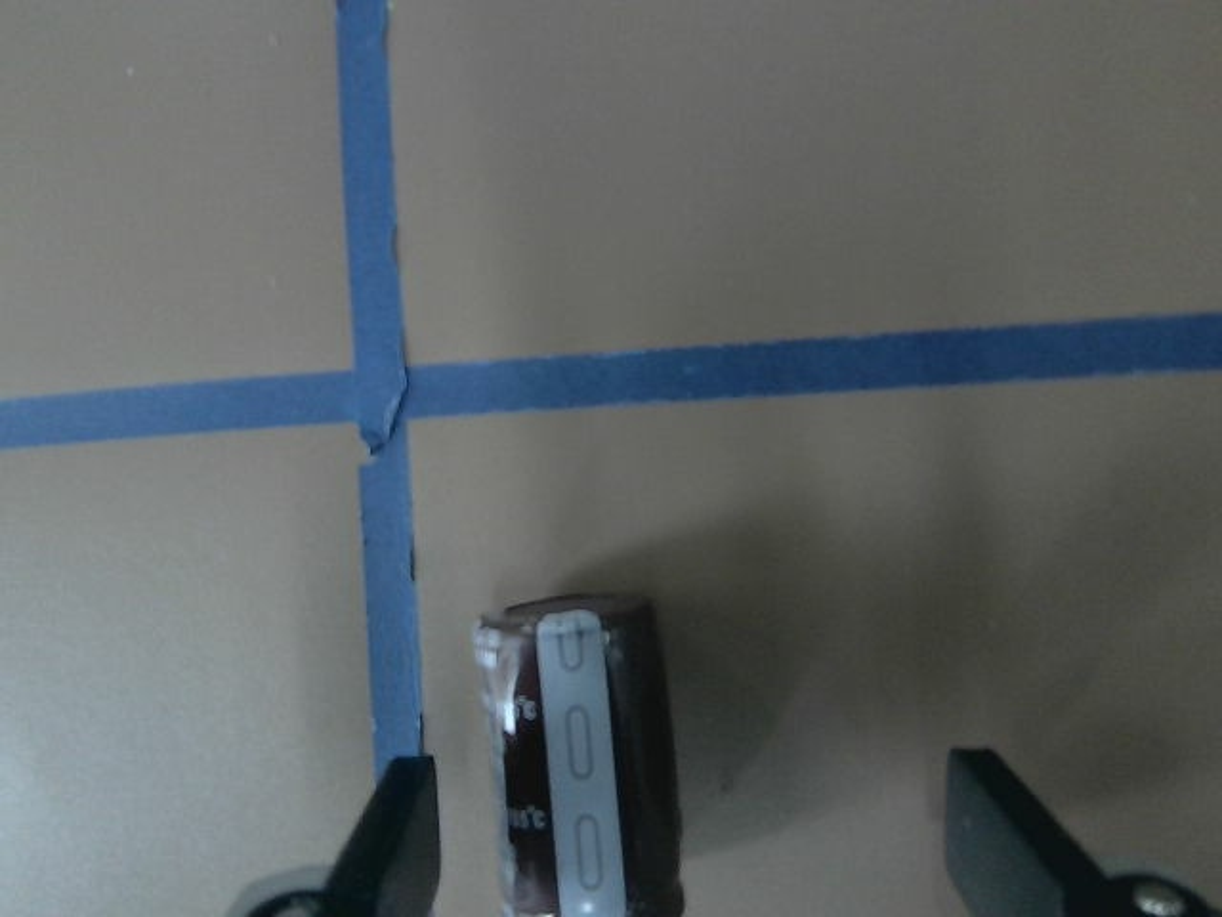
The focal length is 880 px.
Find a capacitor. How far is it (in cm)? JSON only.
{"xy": [575, 673], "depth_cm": 13.1}
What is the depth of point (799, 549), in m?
0.16
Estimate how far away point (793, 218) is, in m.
0.16
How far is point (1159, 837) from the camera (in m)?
0.15
